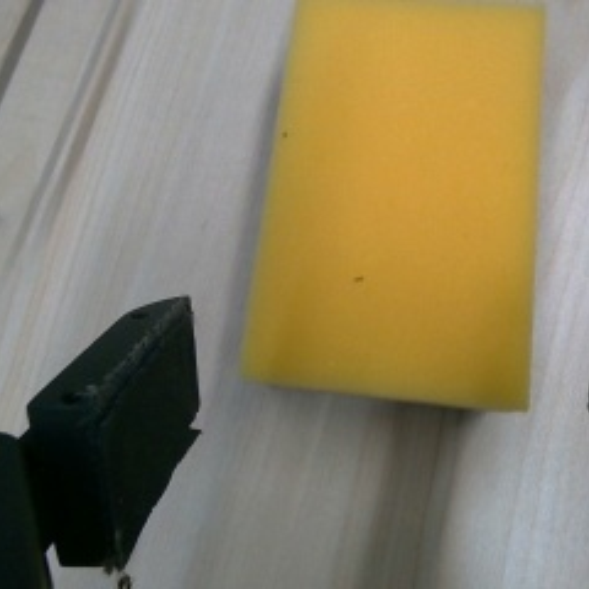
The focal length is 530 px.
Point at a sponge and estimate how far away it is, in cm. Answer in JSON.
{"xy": [398, 195], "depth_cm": 13.4}
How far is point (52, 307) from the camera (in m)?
0.17
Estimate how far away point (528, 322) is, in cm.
12.9
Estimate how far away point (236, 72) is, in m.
0.18
